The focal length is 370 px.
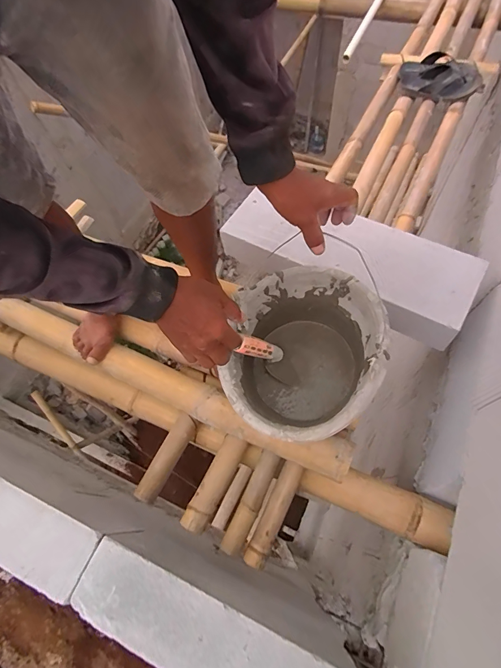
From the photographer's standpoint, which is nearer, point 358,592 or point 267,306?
point 267,306

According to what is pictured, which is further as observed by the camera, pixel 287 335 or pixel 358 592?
pixel 358 592

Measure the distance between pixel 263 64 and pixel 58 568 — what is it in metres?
0.693

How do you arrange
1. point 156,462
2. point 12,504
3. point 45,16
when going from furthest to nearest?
point 156,462 → point 12,504 → point 45,16

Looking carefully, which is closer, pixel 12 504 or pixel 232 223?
pixel 12 504

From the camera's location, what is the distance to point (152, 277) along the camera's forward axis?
392mm

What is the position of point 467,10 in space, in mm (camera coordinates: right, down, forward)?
(935, -1392, 1571)

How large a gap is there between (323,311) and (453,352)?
430 mm

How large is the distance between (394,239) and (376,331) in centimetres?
39.1

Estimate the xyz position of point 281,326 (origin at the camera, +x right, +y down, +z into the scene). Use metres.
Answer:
(0.063, -0.014, 0.741)

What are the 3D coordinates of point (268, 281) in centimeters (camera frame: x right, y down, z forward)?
(3.1, -9.2, 63.3)

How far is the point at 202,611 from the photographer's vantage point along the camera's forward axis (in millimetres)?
502

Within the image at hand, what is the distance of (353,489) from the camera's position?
2.444ft

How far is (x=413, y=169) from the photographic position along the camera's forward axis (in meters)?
1.130

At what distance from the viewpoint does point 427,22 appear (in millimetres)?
1528

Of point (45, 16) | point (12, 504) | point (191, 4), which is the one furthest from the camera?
point (12, 504)

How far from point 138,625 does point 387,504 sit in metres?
0.486

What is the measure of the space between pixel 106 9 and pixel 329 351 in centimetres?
59.3

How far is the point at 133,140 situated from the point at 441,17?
5.787ft

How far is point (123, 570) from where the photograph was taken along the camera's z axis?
0.529 meters

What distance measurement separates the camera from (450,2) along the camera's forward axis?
156.2cm

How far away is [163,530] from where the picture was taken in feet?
3.314

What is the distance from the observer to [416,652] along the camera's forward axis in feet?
1.806
